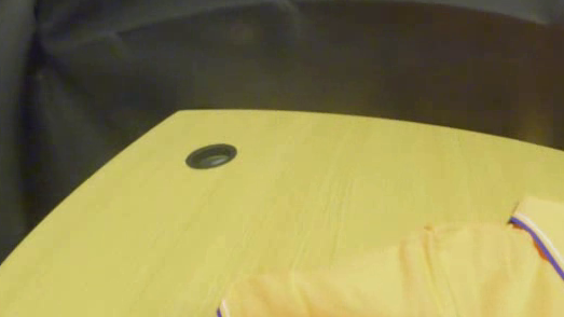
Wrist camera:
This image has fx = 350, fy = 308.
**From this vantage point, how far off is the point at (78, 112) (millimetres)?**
410

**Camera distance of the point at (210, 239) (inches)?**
6.6

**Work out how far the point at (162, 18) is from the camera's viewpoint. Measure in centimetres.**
32.5

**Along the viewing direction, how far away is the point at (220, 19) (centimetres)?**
30.9

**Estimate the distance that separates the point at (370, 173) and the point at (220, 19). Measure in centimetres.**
22.3

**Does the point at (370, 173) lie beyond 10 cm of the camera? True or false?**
True.

